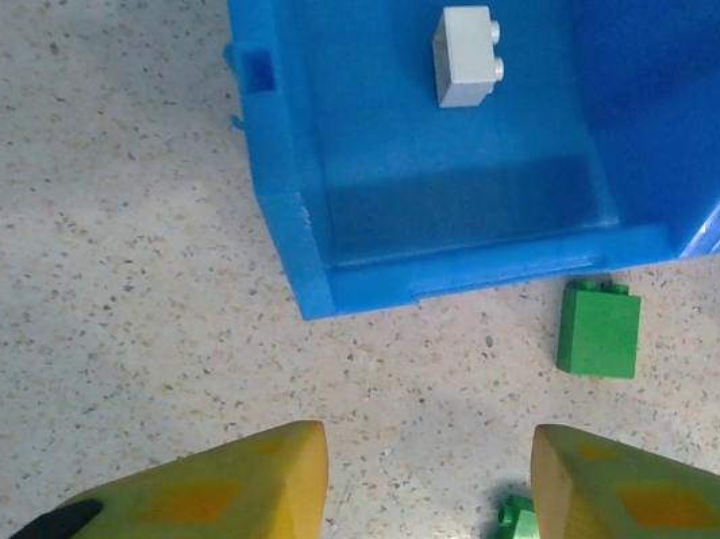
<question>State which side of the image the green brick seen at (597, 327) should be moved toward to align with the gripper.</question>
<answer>left</answer>
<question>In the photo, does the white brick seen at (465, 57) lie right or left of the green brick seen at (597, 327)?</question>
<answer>left</answer>
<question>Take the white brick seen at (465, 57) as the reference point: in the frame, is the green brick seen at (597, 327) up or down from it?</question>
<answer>down</answer>
